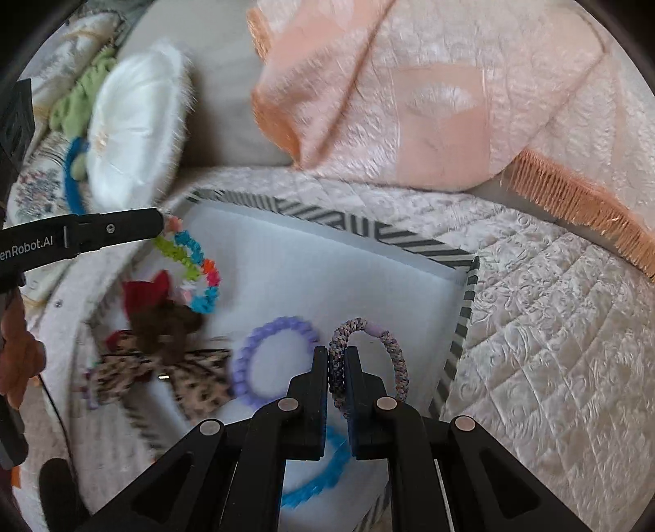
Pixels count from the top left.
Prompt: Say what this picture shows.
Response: A black robot gripper reaches into a white tray of colourful bands and a leopard-print bow on a cream quilted surface.

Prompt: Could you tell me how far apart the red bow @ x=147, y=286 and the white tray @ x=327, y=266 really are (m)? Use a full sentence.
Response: The 3D distance between the red bow @ x=147, y=286 and the white tray @ x=327, y=266 comes to 0.180 m.

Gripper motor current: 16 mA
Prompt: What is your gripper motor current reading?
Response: 16 mA

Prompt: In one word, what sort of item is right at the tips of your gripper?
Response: Band

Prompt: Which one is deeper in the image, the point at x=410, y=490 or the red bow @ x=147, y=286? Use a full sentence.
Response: Looking at the red bow @ x=147, y=286 and the point at x=410, y=490, the one further back is the red bow @ x=147, y=286.

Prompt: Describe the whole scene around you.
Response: A white tray with a striped rim sits on a cream quilted cover, holding several colourful bands and a leopard-print bow with a small brown figure on it. A peach fringed blanket lies behind it, with a round white cushion at the upper left. Your black gripper reaches in from the bottom, its tips at a multicoloured ring-shaped band.

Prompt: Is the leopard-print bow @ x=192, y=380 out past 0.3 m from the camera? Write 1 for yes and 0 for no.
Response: 0

